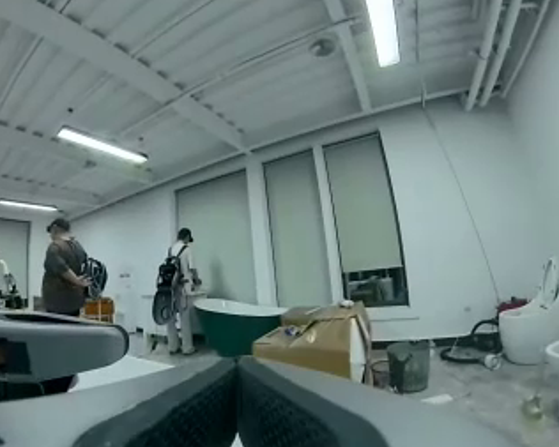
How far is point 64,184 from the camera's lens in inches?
173.92

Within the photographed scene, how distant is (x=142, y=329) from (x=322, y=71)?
526.5 cm

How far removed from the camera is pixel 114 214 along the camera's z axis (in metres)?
5.377

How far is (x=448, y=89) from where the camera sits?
2.929m

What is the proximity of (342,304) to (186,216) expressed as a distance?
11.226 ft

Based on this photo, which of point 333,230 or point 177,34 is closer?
point 177,34

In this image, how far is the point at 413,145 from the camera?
3.335 metres

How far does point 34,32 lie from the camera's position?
1.286 meters

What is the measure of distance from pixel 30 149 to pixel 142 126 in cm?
173.5

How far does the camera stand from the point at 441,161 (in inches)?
124.11

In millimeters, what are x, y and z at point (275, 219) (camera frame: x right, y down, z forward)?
(-64, -54, 4052)

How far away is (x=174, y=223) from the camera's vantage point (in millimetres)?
4617

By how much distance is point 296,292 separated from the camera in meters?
3.771

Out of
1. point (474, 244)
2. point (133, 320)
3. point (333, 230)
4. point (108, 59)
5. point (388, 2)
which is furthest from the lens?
point (133, 320)

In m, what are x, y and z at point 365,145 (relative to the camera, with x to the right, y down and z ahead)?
(1.224, -1.088, 3.687)

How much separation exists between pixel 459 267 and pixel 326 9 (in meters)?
3.028

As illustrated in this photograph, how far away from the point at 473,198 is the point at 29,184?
7494 millimetres

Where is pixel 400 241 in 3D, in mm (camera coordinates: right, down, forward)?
(1540, 219, 3317)

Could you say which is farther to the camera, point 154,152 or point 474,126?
point 154,152

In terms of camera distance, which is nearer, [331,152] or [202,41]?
[202,41]

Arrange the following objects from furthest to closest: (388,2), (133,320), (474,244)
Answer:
(133,320), (474,244), (388,2)

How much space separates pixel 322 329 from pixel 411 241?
1961 millimetres

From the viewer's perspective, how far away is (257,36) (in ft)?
7.235
